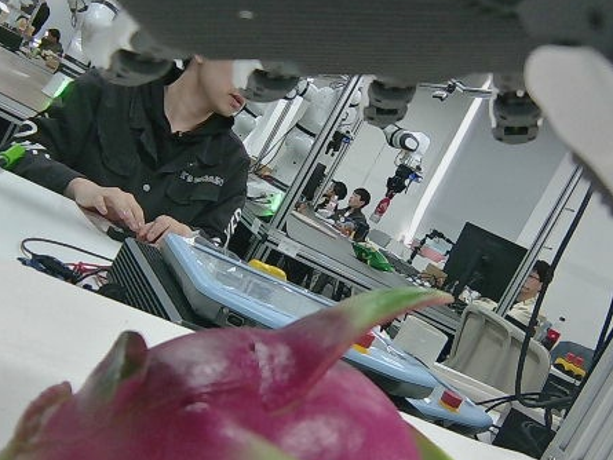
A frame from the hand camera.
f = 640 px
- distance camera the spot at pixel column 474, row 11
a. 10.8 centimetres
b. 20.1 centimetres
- a.
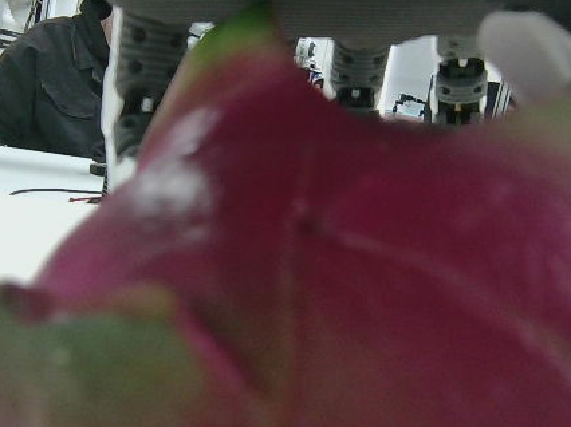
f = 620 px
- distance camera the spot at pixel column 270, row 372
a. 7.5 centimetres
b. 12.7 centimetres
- a.
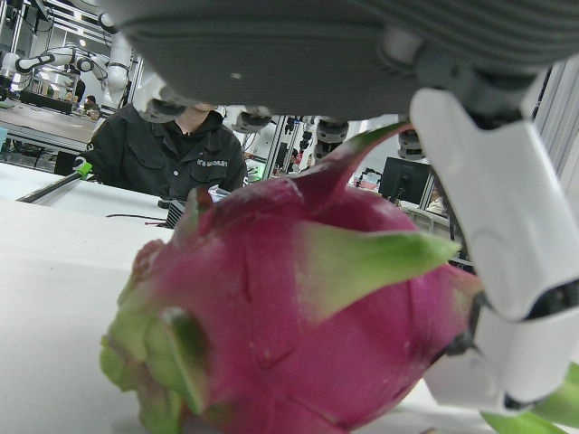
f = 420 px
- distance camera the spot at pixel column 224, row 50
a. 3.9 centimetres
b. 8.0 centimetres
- b.
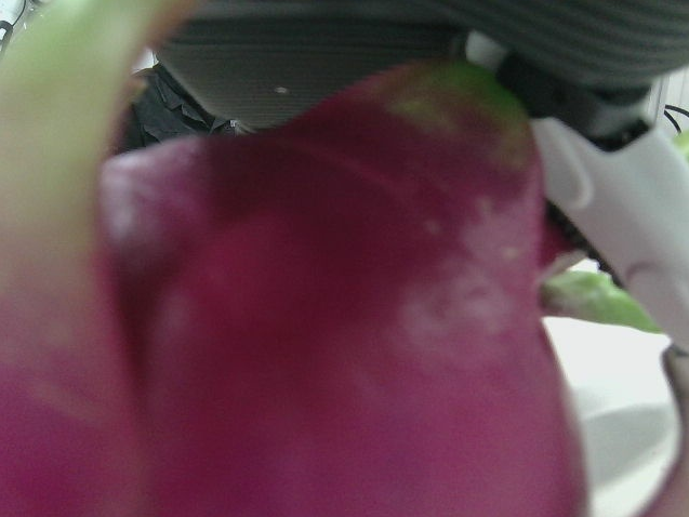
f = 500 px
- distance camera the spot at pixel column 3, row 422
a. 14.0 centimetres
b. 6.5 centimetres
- b.
